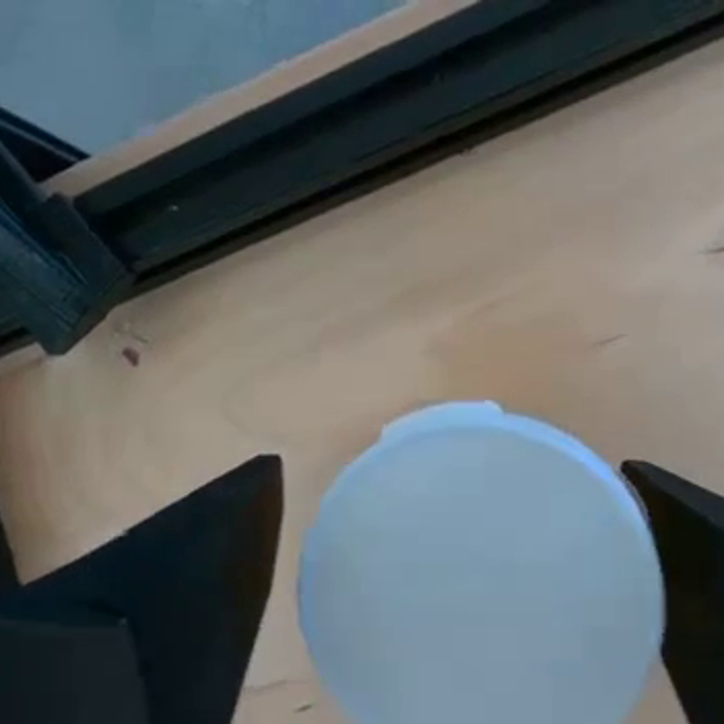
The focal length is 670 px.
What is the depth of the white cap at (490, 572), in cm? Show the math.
Real size ≈ 4.3 cm
Edge pixels: (302, 572), (659, 572)
Size in pixels = 659 − 302 = 357 px
Distance = focal length × real size / size in pixels = 670 × 4.3 / 357 = 8.1 cm
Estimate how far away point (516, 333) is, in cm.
14.5
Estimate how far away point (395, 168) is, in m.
0.15
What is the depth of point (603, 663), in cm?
7.7
